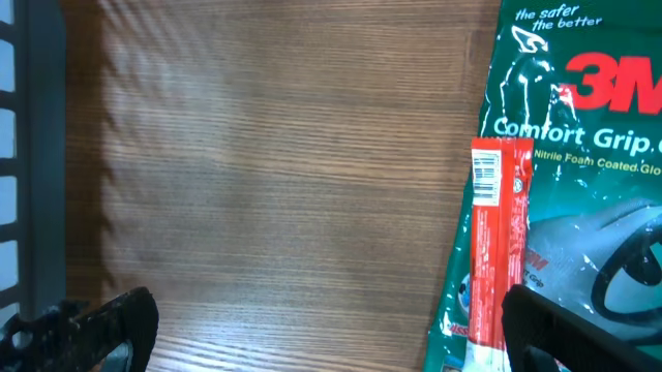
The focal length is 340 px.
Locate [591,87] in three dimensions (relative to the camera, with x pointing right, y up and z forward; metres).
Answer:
(0.138, 0.053, 0.177)

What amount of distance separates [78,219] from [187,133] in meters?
0.103

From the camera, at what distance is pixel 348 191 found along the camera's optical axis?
0.717 ft

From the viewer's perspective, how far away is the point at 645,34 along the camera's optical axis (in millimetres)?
172

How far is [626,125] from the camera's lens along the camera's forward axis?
172 mm

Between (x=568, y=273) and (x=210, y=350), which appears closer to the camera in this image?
(x=568, y=273)

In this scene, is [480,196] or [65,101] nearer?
[480,196]

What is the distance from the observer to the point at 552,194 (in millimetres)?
187

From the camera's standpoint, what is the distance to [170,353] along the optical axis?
237 millimetres

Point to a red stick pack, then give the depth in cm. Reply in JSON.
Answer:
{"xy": [502, 238], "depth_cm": 19.1}

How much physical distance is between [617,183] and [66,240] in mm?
349

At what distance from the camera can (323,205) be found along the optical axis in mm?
221

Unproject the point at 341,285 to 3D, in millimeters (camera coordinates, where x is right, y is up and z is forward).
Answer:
(7, -65, 223)

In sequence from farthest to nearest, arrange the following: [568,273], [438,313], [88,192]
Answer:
1. [88,192]
2. [438,313]
3. [568,273]

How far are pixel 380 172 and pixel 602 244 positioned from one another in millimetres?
127

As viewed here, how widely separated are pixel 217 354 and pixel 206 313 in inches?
1.20

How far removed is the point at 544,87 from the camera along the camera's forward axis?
186 millimetres

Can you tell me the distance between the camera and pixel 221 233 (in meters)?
0.228
